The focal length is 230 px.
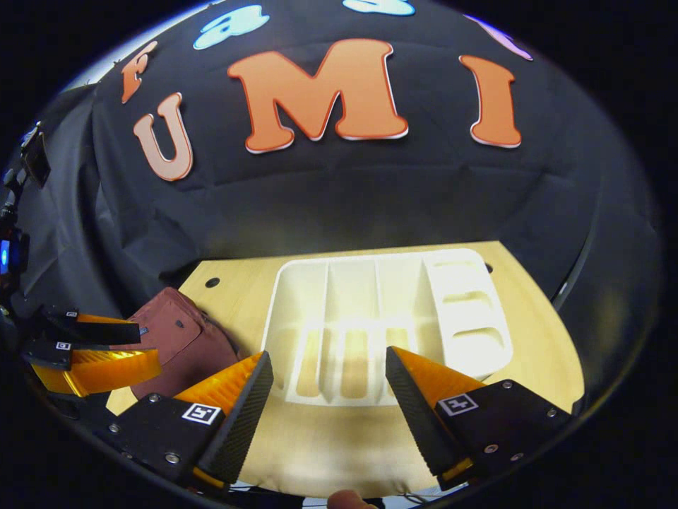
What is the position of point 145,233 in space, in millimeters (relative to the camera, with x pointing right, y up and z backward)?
(-742, 100, -646)

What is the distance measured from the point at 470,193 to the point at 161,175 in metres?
0.88

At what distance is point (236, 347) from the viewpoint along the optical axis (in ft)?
1.24

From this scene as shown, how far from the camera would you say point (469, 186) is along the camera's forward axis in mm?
480

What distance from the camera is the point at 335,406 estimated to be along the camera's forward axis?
303 millimetres

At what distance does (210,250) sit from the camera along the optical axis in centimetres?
72.0

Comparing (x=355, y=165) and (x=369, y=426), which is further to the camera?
(x=355, y=165)

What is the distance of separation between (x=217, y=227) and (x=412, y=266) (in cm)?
57.5

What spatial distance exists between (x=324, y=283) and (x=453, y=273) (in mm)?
213

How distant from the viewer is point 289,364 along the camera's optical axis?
35.5 centimetres

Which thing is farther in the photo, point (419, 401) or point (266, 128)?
point (266, 128)

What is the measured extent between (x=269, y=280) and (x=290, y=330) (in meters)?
0.30

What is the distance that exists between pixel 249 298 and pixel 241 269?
0.557 ft

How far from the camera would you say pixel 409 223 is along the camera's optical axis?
0.59 m

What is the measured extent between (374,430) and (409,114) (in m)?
0.64

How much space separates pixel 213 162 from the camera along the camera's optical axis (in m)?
0.46

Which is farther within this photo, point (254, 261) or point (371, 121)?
point (254, 261)

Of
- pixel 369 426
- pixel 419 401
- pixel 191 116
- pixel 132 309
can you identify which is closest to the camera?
pixel 419 401

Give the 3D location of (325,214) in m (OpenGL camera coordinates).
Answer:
(-0.033, 0.118, -0.587)

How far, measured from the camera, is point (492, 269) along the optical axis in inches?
21.59

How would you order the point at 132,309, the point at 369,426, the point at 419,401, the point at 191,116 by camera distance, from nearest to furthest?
1. the point at 419,401
2. the point at 369,426
3. the point at 191,116
4. the point at 132,309

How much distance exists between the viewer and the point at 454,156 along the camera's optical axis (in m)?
0.42

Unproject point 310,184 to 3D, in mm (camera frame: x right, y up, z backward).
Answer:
(-65, 190, -515)
